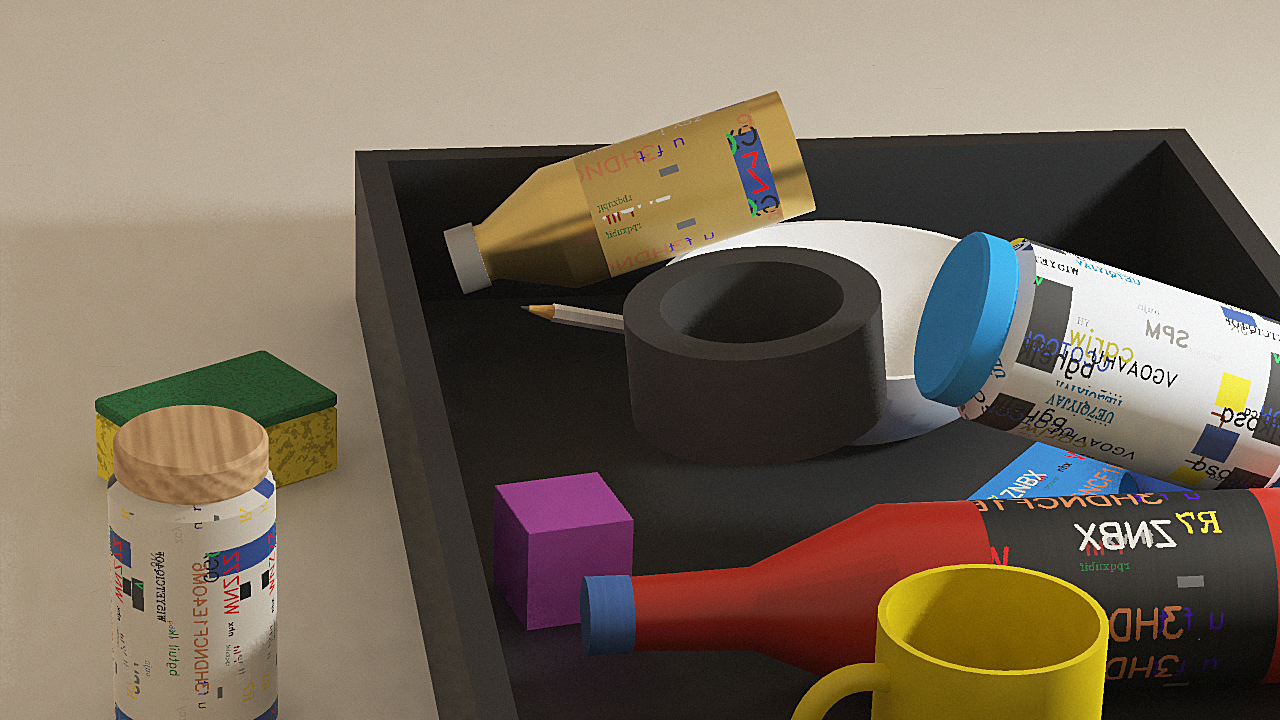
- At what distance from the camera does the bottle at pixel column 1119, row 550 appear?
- 146 cm
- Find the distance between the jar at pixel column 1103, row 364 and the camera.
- 148 cm
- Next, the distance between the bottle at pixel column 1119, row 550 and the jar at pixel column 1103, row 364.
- 7 cm
